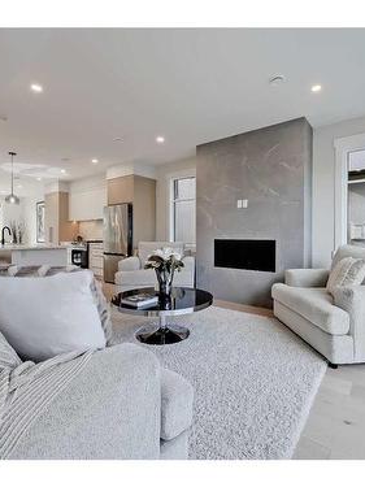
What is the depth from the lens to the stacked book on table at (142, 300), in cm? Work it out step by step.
Edge pixels: (120, 302), (158, 299)
True size parallel to the image plane ≈ 33.5 cm
Apparent size = sqrt((158 - 120)^2 + (302 - 299)^2) = 38 px
Focal length ≈ 270 px
Depth = focal length * true size / apparent size = 270 * 33.5 / 38 = 238.0 cm
